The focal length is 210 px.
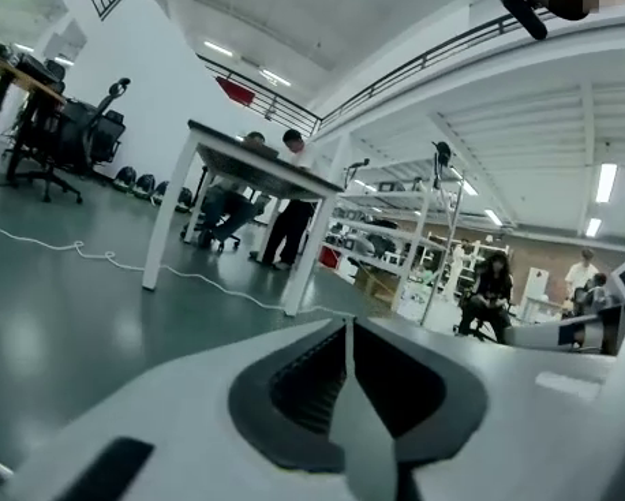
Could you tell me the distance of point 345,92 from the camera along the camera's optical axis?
16.547 ft

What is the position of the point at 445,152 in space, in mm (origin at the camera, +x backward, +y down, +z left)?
(-1522, -900, -1229)

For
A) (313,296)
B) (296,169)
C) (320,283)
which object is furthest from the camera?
(320,283)

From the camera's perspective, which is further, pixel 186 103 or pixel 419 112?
pixel 186 103

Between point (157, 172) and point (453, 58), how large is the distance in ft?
14.799

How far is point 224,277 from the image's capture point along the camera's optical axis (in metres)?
1.327

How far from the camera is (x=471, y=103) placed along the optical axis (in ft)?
5.414

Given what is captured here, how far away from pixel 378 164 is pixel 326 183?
1.805 m

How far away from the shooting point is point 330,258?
361.9 centimetres

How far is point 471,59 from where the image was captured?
1128 mm

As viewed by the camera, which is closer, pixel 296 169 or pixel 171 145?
pixel 296 169

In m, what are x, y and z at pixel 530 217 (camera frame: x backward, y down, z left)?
(-3.695, -0.683, -5.844)

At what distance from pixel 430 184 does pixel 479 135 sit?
181.0 cm

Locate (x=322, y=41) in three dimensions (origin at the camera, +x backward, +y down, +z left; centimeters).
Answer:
(-410.0, -589.8, -6.7)

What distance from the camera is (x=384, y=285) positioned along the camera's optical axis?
2.173 metres

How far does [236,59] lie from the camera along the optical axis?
5530 millimetres

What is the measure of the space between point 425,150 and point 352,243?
8.236ft

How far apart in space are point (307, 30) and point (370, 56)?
2250mm

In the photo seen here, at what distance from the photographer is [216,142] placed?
0.776 m

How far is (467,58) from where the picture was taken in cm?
114.6

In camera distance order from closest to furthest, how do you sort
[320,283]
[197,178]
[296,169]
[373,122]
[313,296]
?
[296,169] → [313,296] → [320,283] → [373,122] → [197,178]

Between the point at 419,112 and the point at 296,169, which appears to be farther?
the point at 419,112

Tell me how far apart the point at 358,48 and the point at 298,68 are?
8.388ft
